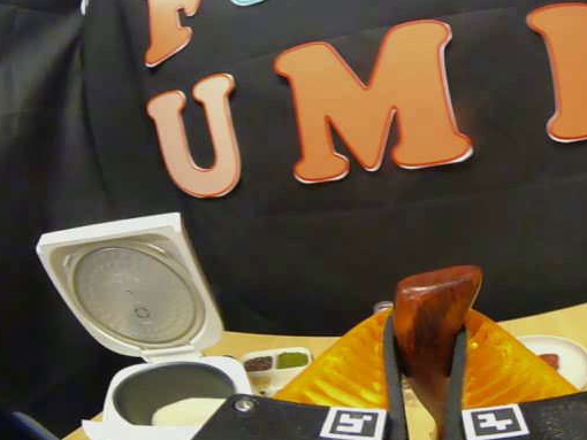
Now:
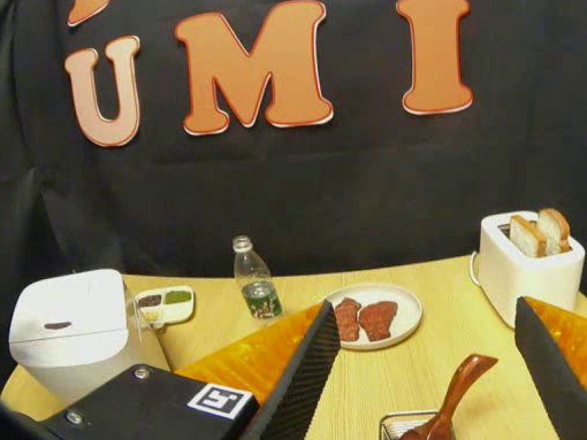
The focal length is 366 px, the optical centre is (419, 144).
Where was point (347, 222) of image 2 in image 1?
[493, 270]
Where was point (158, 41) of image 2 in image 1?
[255, 78]
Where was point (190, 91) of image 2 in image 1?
[299, 132]
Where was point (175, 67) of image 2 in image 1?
[278, 106]
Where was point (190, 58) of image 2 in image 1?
[296, 94]
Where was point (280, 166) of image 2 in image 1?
[413, 212]
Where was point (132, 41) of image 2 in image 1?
[224, 80]
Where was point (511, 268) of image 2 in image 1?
out of view
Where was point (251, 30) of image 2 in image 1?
[366, 59]
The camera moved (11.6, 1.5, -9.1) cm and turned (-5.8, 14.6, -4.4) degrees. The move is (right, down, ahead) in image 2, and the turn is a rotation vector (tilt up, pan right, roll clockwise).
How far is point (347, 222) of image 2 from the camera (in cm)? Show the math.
Match in image 1: (493, 270)
Lens distortion: too large to triangulate
Depth ≈ 83.6 cm
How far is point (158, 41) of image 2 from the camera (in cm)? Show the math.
Match in image 1: (255, 78)
Lens distortion: too large to triangulate
Depth ≈ 68.7 cm
